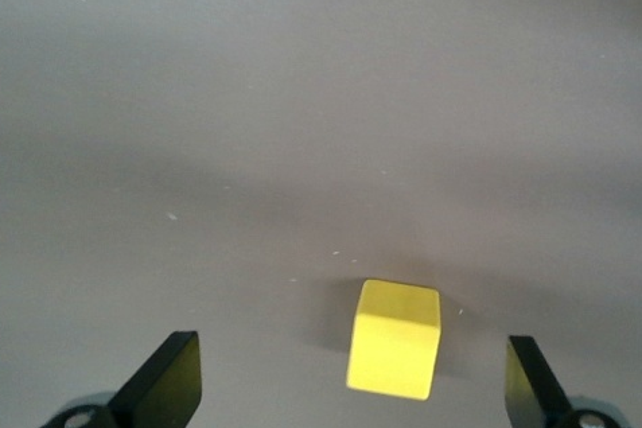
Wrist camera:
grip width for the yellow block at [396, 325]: 5 cm.
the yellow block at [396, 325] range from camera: 30 cm.
